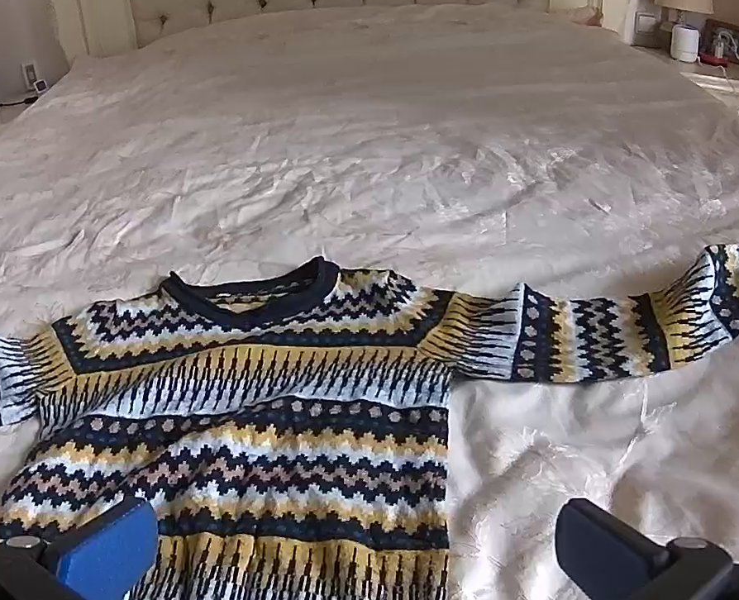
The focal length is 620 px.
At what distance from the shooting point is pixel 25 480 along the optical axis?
1.387 feet

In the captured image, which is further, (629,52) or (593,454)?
(629,52)

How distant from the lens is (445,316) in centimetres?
59.6

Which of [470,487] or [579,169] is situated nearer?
[470,487]

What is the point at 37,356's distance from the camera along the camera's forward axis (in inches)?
22.28

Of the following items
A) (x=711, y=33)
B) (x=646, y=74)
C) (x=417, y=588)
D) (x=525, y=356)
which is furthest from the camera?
(x=711, y=33)

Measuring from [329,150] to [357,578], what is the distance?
0.752 m

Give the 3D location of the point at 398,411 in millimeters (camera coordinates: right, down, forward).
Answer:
(23, 90, 492)

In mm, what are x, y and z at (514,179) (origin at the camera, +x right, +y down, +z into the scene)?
(207, -175, 856)

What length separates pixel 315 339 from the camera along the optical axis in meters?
0.577

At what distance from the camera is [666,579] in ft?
0.240

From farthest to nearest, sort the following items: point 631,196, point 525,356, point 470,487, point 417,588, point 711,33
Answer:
1. point 711,33
2. point 631,196
3. point 525,356
4. point 470,487
5. point 417,588

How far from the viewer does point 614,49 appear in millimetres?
1400

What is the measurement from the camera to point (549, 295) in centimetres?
60.7

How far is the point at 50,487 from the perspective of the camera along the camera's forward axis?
16.66 inches

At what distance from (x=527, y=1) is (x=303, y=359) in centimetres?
156.9

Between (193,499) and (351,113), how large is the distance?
2.835 feet

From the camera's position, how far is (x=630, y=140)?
3.186 feet

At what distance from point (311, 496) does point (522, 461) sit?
164 mm

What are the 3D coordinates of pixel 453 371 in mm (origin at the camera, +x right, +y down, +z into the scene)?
(73, 61, 529)

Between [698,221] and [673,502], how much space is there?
0.468 m

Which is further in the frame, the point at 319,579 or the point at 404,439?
the point at 404,439

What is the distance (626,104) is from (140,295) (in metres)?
0.975
